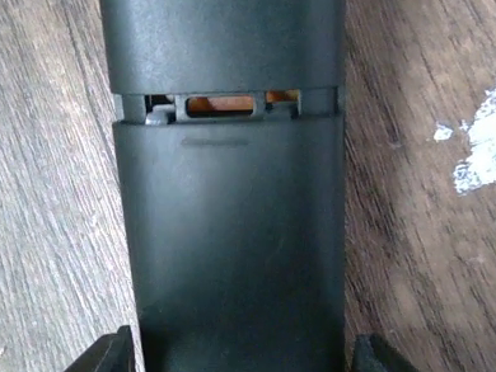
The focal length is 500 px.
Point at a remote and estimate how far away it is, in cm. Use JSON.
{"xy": [220, 33], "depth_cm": 7.4}
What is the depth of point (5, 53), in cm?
11.8
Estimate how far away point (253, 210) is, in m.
0.080
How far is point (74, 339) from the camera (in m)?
0.116
